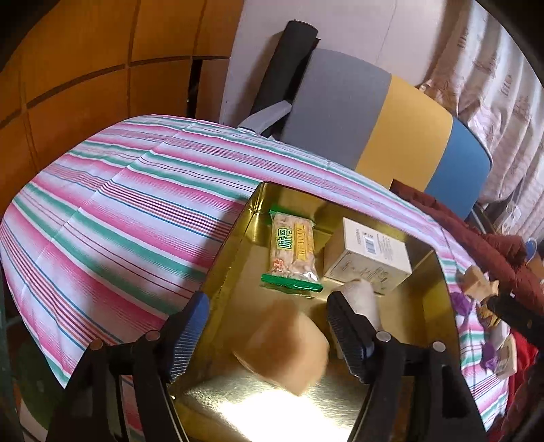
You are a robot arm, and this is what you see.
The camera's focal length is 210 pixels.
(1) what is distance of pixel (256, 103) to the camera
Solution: 91.7 cm
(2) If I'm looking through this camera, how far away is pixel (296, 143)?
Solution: 89.9 cm
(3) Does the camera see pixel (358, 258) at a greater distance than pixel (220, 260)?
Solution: yep
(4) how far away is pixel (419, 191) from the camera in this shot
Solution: 51.7 cm
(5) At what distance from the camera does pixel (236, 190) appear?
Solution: 30.0 cm
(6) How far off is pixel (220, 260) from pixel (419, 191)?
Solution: 64.1 cm
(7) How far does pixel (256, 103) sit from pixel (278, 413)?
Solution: 115.5 cm
